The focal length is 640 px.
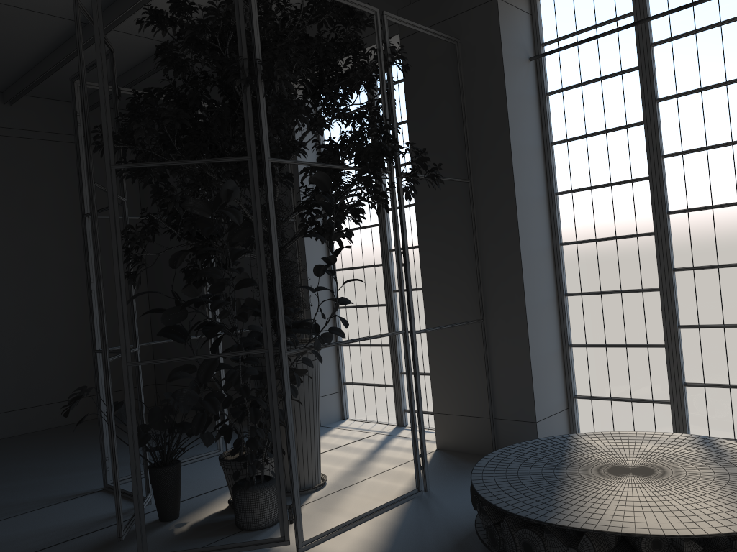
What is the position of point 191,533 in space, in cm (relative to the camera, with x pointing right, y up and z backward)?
(-113, -164, -407)

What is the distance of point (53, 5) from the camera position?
5.92 meters

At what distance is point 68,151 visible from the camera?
28.3 ft

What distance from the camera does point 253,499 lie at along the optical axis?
4011 mm

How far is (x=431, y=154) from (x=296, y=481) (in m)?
3.01

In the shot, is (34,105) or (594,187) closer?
(594,187)

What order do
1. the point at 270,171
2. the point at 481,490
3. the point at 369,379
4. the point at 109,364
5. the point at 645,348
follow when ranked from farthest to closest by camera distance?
the point at 369,379 > the point at 645,348 > the point at 109,364 > the point at 270,171 > the point at 481,490

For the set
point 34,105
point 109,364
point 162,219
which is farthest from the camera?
point 34,105

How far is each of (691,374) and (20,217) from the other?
7.77m

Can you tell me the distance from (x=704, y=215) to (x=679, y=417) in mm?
1484

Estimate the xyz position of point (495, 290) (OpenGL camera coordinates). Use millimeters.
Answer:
(1012, -112, -5087)

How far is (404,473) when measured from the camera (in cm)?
495

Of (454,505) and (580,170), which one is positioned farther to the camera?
(580,170)

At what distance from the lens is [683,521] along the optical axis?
2.69 m

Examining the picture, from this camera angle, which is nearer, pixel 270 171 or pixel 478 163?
pixel 270 171

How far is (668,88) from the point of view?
466 centimetres

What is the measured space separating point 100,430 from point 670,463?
13.8 ft

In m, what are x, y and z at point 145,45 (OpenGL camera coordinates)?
(-2.46, 2.54, -7.03)

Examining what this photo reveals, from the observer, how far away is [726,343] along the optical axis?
4488 mm

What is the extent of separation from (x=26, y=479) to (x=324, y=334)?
3.64 metres

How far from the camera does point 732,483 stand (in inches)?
121

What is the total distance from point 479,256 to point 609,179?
3.84 ft

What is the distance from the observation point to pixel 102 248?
8878 mm
